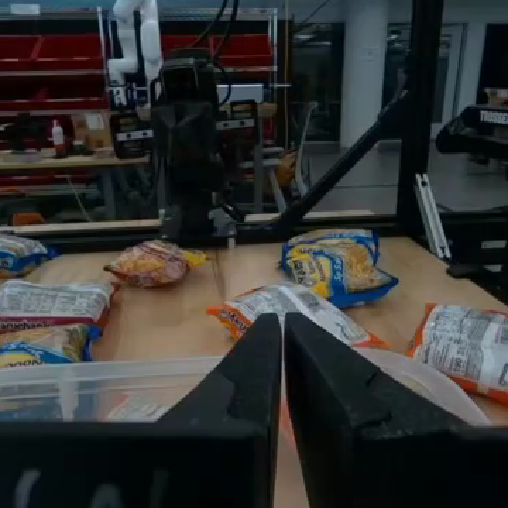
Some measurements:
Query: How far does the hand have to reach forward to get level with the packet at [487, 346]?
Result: I'd say 0.257 meters.
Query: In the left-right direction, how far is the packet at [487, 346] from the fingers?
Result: That's 0.203 meters to the right.
